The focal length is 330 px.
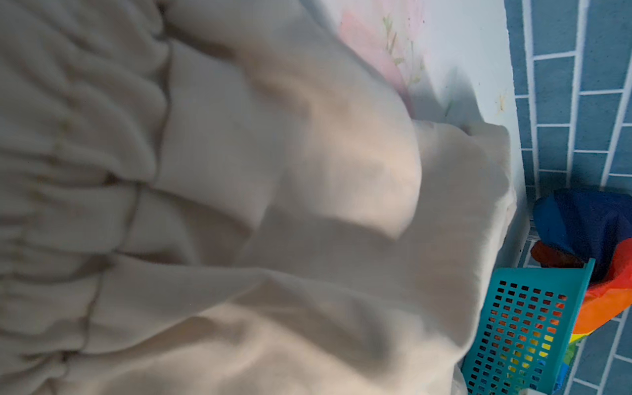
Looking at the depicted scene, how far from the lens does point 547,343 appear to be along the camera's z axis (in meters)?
0.473

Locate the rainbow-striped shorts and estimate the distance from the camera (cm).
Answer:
(619, 247), 50.1 cm

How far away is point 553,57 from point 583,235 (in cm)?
25.7

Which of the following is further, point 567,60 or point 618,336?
point 618,336

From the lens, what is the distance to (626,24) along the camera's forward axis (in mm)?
374

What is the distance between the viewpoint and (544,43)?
0.411 metres

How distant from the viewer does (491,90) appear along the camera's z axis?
0.378m

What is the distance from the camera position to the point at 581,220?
0.557 meters

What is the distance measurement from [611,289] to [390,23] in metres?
0.487

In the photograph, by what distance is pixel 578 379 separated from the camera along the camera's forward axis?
68.9 centimetres

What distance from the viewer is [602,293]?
0.486m

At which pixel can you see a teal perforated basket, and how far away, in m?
(516,341), 0.497 m

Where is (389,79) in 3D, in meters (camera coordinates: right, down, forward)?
(0.040, -0.061, 0.217)

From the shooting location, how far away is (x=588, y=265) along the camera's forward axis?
472 mm

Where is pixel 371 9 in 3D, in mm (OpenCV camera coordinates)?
(24, -84, 191)

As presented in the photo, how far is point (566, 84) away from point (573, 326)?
10.57 inches

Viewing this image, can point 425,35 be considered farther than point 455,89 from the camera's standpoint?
No

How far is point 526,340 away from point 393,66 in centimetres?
44.7
